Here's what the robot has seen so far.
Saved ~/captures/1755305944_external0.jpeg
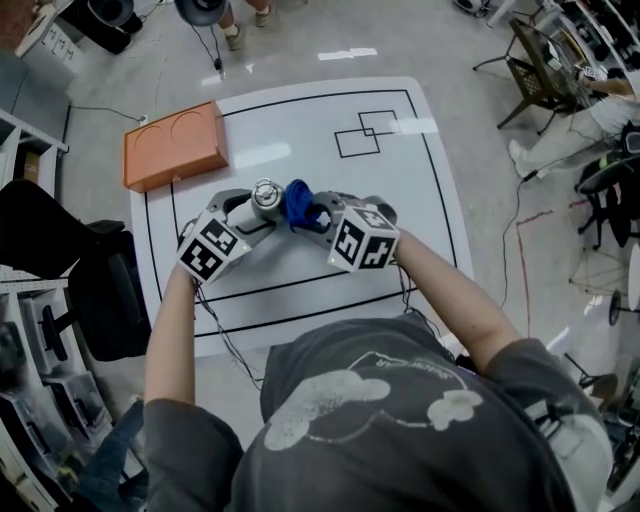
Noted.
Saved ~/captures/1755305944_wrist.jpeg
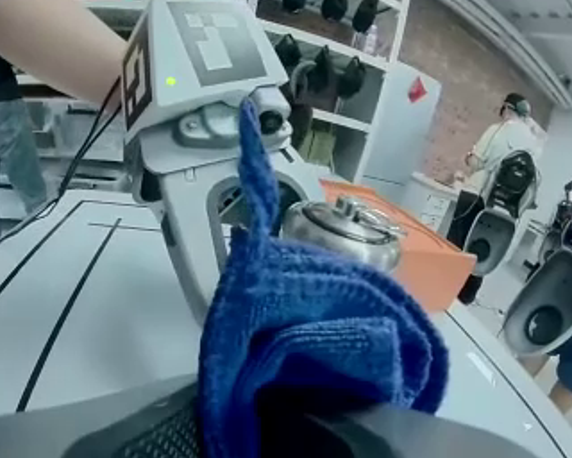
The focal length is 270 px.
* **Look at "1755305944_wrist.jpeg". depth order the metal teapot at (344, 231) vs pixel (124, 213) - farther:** pixel (124, 213)
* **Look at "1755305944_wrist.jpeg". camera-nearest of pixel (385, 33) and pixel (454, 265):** pixel (454, 265)
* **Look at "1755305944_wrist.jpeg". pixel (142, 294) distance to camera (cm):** 22.2
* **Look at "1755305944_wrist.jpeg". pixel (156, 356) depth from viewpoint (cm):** 17.1
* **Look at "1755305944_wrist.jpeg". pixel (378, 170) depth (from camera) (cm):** 205.7
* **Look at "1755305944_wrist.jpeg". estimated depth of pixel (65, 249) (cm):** 24.0
